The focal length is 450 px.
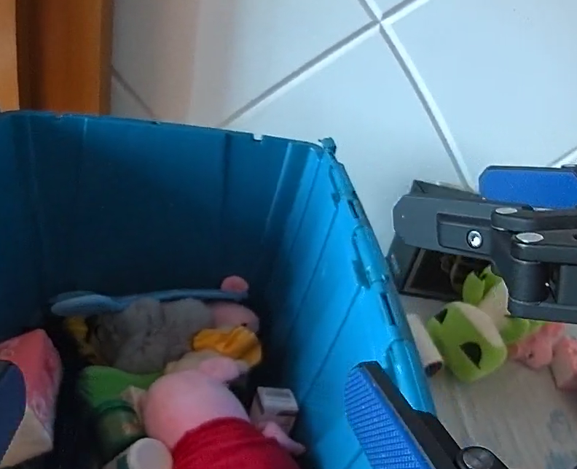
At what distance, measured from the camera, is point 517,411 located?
24.82 inches

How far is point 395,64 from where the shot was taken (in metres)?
0.727

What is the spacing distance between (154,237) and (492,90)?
650 mm

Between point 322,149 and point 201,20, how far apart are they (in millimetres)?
362

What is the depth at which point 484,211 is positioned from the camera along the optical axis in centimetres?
13.4

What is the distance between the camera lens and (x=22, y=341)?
0.313 m

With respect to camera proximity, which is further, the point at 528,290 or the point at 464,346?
the point at 464,346

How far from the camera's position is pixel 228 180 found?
0.520 m

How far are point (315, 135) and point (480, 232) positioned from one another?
68.4 cm

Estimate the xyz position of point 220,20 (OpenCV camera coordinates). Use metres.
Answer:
(-0.099, -0.354, 0.679)

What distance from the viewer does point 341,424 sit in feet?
0.942

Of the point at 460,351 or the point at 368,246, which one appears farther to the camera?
the point at 460,351

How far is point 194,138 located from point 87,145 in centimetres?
12.8

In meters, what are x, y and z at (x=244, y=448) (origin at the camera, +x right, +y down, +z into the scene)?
(-0.024, 0.140, 0.272)

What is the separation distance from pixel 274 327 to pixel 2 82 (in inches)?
21.13

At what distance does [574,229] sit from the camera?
103mm

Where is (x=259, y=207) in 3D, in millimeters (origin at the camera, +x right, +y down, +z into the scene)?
(-35, -32, 544)

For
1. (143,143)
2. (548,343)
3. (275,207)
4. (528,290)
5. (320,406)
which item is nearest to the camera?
(528,290)

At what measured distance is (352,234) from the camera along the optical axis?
35.2cm

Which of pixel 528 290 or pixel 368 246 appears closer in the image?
pixel 528 290

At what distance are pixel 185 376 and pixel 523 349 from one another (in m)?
0.640

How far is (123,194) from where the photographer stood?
511 mm

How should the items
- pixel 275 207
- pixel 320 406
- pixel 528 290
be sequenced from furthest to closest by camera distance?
pixel 275 207, pixel 320 406, pixel 528 290
